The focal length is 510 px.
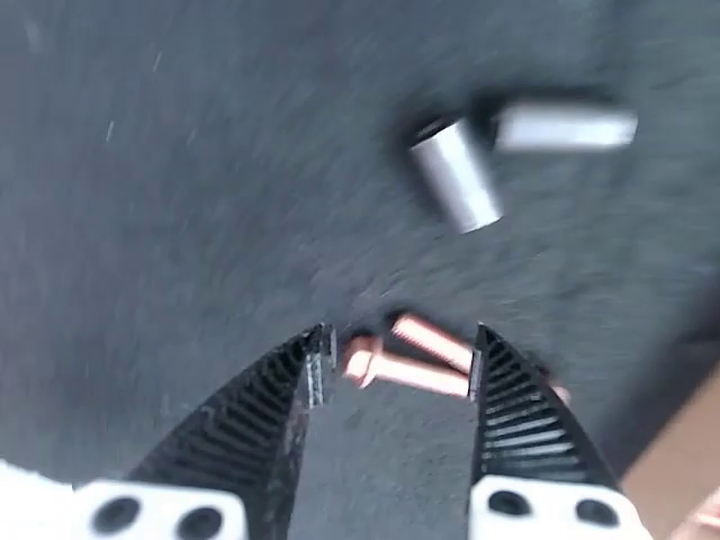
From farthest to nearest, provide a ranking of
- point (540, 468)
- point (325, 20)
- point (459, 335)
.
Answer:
point (459, 335) > point (325, 20) > point (540, 468)

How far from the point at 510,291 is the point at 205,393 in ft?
0.477

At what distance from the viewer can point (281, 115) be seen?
0.187m

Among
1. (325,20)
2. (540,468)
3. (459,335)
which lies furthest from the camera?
(459,335)

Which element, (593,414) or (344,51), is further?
(593,414)

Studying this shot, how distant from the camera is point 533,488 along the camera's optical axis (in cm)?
8.5

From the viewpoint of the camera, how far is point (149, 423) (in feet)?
0.797

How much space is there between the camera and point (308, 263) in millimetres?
212

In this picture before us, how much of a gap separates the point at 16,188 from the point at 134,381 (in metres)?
0.095

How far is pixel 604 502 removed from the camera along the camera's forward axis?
0.262 ft

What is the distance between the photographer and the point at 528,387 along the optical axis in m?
0.104

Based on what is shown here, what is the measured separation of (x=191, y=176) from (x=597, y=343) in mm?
191

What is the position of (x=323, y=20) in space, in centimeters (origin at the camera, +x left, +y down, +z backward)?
(1.1, -8.3, -17.5)

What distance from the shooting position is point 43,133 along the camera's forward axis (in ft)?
0.610

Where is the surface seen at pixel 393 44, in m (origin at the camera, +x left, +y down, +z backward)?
(-0.013, -0.077, -0.179)

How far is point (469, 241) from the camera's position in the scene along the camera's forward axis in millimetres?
211

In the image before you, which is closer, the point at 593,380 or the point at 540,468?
the point at 540,468

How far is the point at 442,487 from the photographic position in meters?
0.266

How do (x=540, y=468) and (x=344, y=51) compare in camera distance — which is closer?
(x=540, y=468)

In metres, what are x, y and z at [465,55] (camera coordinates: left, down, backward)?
(-0.038, -0.074, -0.181)

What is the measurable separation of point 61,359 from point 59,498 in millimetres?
87

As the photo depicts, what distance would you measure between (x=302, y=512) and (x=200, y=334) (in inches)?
4.62

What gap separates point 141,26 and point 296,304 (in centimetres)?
11.8
